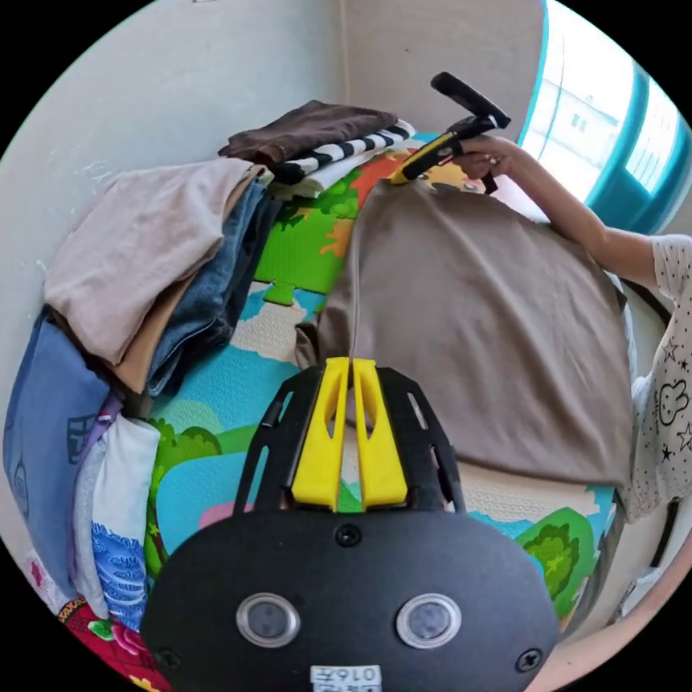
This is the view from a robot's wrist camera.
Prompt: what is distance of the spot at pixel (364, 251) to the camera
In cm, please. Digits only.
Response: 30.9

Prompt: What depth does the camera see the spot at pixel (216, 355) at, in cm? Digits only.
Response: 27.9

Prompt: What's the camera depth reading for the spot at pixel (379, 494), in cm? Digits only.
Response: 5.8

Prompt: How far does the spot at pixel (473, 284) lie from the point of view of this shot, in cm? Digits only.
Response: 26.5

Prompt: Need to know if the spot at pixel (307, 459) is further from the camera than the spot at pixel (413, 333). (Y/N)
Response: N.

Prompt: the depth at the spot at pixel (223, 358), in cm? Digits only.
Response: 27.6

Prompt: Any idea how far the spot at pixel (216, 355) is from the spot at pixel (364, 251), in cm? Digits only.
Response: 25.0

